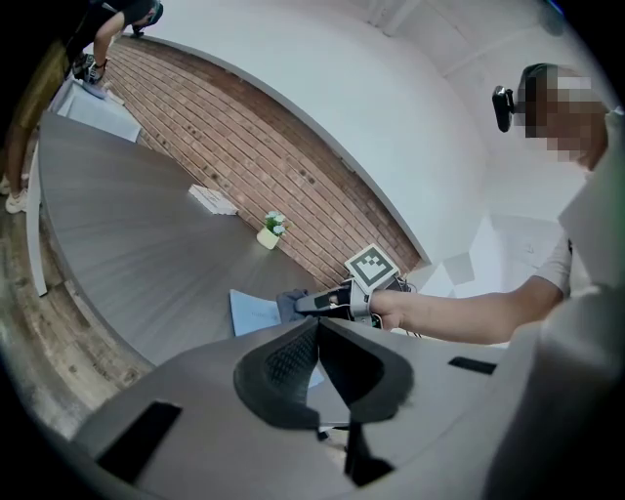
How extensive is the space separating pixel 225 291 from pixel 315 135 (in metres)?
0.95

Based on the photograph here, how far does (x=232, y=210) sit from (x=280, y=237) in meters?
0.32

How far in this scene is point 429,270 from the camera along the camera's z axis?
0.99 metres

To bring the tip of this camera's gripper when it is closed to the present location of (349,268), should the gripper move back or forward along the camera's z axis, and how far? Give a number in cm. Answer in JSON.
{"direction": "forward", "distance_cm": 12.9}

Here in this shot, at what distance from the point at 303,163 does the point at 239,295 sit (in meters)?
0.80

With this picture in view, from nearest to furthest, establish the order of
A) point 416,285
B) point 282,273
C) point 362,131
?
1. point 282,273
2. point 362,131
3. point 416,285

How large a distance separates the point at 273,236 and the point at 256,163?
1.502ft

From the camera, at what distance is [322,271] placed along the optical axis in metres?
0.98

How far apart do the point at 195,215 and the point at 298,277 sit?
0.51 m

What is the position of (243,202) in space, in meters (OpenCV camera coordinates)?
(-0.417, -0.258, 0.795)

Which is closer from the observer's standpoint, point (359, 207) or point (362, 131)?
point (362, 131)

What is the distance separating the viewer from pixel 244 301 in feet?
0.94

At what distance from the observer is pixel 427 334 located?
0.572 ft

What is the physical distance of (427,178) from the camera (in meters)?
0.82

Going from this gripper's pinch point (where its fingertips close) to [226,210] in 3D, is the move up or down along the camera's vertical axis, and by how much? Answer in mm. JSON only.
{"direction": "up", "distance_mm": 229}

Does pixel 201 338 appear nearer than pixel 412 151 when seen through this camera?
Yes

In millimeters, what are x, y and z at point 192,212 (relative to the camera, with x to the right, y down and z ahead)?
(-409, -115, 405)

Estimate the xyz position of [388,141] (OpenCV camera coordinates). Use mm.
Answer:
(440, -637, 723)

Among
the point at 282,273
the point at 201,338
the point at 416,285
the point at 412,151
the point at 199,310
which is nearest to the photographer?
the point at 201,338

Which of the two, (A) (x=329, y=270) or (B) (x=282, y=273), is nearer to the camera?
(B) (x=282, y=273)

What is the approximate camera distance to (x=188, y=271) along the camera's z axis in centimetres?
22.7

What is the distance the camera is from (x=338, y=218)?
0.92 meters

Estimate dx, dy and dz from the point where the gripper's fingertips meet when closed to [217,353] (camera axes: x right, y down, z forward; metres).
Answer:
(-0.055, -0.003, -0.056)

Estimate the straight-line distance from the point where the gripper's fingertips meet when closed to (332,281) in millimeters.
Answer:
925

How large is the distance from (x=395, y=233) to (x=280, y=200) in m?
0.84

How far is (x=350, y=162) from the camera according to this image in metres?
0.78

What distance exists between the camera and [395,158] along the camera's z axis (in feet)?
2.48
